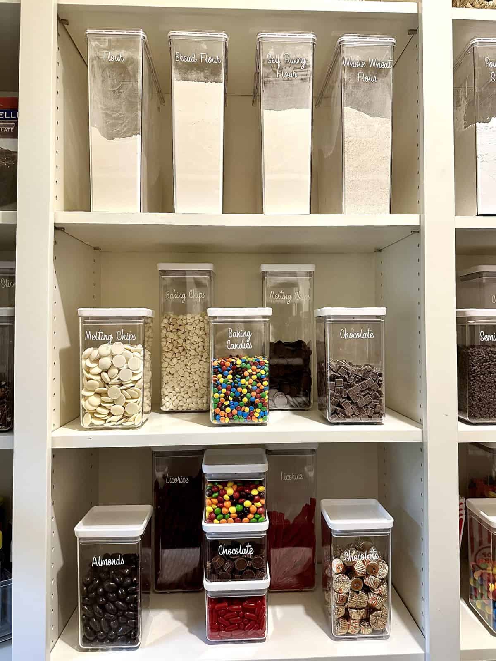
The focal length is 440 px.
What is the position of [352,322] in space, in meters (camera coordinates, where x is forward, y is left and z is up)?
(1.01, -0.24, 0.02)

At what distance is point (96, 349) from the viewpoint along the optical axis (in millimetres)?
956

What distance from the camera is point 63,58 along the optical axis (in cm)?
98

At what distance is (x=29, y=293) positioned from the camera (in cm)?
89

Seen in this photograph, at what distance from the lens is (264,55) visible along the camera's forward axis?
971 mm

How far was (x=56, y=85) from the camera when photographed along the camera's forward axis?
942 mm

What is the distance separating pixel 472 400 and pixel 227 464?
579 millimetres

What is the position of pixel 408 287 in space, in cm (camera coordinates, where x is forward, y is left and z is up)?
(106, -39, 10)

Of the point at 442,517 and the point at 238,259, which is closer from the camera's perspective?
the point at 442,517

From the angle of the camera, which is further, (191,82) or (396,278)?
(396,278)

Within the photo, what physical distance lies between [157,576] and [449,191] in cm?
116

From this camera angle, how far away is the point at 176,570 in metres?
1.12

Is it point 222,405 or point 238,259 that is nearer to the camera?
point 222,405

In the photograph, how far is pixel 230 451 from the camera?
1118mm

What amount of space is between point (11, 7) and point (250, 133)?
25.2 inches

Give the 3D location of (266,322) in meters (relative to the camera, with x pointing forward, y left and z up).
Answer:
(1.01, -0.04, 0.02)

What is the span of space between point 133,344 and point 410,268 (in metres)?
0.67

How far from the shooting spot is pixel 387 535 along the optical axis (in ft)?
3.22

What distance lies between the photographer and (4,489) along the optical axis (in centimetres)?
126

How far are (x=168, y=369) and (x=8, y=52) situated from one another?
0.89 meters

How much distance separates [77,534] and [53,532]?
0.17ft
